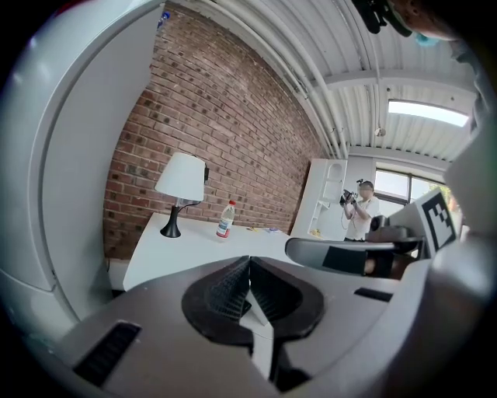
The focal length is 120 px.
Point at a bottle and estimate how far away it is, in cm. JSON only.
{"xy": [228, 213], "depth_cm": 58.2}
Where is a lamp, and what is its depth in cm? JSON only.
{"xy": [182, 179], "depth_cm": 40.6}
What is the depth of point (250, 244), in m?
0.697
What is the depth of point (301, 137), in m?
1.551
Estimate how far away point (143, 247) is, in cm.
31.3
